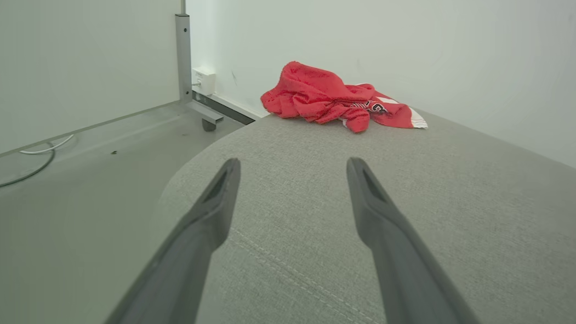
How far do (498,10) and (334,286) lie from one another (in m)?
0.69

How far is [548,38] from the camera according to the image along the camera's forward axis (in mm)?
526

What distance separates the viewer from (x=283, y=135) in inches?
15.13

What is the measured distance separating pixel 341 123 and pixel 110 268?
1.681 ft

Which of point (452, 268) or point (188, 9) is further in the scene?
point (188, 9)

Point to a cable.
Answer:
(51,158)

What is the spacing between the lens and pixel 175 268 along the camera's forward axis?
0.212ft

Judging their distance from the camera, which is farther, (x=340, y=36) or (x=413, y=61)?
(x=340, y=36)

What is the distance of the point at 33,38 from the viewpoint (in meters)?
0.57

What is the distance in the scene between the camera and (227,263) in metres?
0.25

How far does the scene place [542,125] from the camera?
58.6cm

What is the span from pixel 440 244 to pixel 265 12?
0.85 m

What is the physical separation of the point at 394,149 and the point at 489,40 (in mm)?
458

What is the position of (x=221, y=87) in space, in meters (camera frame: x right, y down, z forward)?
(-0.272, -0.304, 1.077)

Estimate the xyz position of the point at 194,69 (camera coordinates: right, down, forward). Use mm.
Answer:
(-380, -374, 1070)

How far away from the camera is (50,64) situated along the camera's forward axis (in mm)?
615

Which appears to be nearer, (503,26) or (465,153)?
(465,153)

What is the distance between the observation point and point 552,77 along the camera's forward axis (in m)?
0.55
